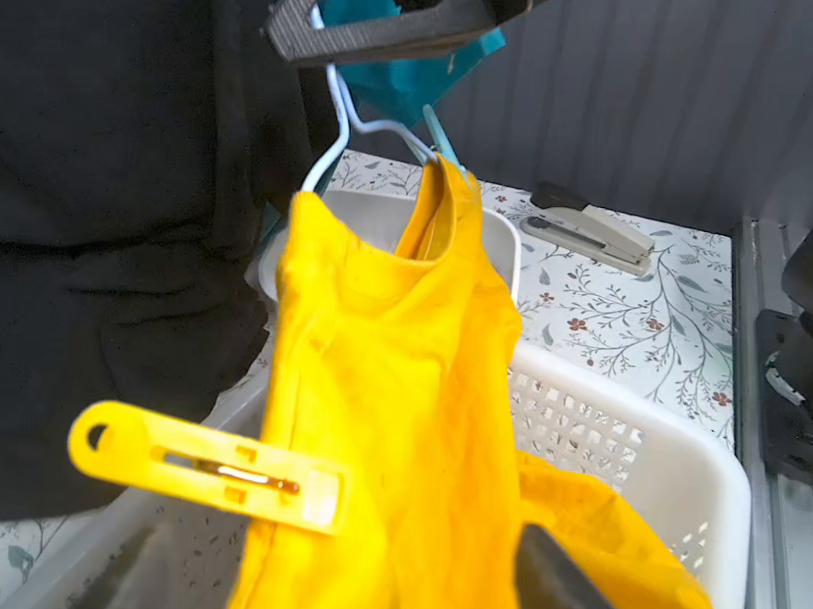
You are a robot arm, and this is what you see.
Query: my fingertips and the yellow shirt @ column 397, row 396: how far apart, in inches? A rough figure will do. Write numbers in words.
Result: Three inches
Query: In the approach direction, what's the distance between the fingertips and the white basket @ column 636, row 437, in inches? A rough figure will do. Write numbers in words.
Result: Seven inches
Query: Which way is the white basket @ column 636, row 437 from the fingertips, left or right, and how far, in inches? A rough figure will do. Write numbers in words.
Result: Seven inches to the right
